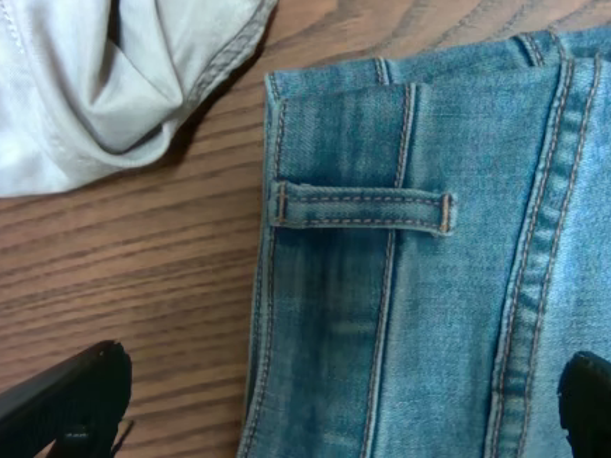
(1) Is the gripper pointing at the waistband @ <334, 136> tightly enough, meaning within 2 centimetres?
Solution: No
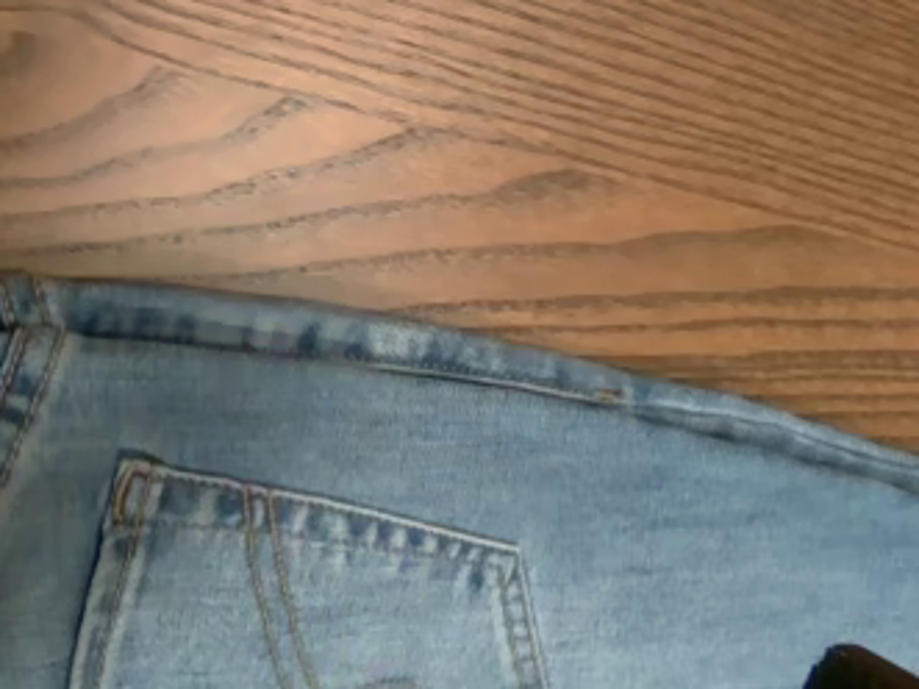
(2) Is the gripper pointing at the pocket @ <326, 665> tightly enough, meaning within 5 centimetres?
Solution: No
